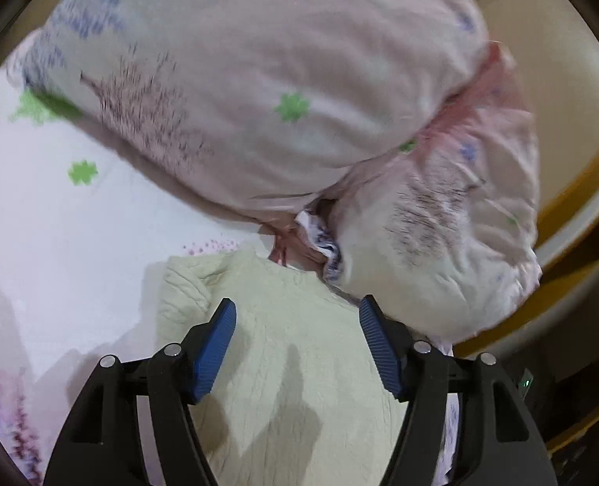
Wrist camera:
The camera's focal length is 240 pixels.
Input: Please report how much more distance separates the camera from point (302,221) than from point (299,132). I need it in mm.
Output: Roughly 74 mm.
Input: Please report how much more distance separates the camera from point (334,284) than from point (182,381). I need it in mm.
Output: Roughly 225 mm.
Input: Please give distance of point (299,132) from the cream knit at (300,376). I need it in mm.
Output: Roughly 191 mm.
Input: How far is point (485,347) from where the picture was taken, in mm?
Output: Roughly 1236 mm.
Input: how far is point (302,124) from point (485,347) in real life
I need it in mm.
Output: Roughly 1938 mm.
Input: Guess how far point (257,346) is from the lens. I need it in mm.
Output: Roughly 165 mm.
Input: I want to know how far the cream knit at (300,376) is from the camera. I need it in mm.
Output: Roughly 177 mm.
